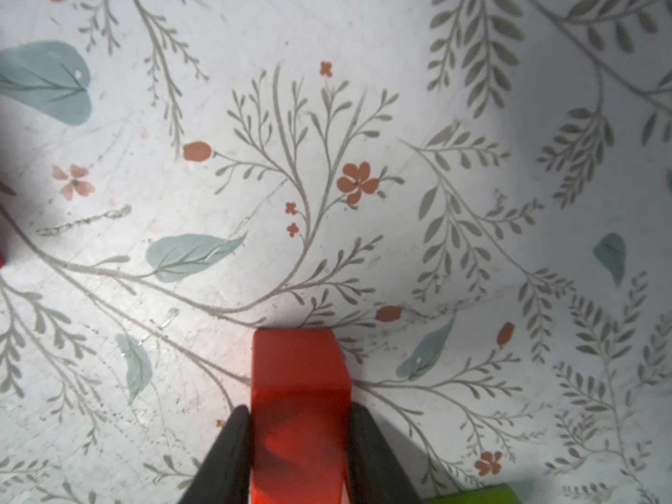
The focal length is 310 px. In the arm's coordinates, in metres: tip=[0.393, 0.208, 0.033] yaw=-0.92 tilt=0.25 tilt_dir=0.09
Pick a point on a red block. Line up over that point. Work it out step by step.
Red block: pixel (298, 364)
Where the gripper would land: (304, 424)
Gap right in the image ~ -0.001 m
Gap up in the image ~ 0.017 m
Image right, in the arm's axes = (cos(yaw), sin(yaw)) = (cos(-0.92), sin(-0.92)) = (0.606, -0.796)
Image up, in the arm's axes = (-sin(yaw), cos(yaw)) = (0.796, 0.606)
Move = gap right * image right + gap up * image up = -0.001 * (0.606, -0.796) + 0.017 * (0.796, 0.606) = (0.013, 0.011) m
Target = tip + move = (0.393, 0.208) + (0.013, 0.011) = (0.406, 0.219) m
Distance to move = sqrt(0.013**2 + 0.011**2) = 0.017 m
Lined up before moving (within 0.02 m)? 0.017 < 0.02, so yes
